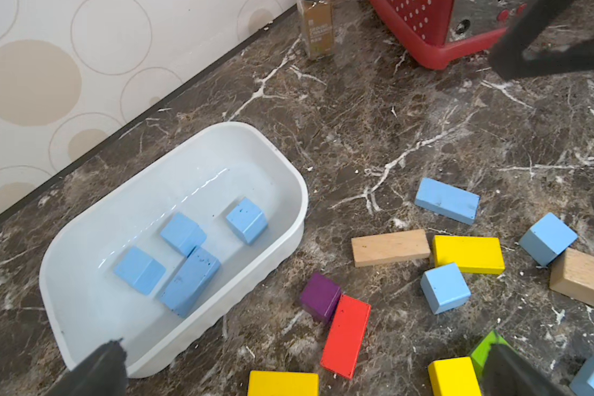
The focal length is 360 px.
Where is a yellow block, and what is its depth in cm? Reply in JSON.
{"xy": [282, 393], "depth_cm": 30.1}
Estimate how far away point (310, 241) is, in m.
0.389
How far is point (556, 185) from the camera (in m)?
0.391
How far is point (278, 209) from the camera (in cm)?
40.2
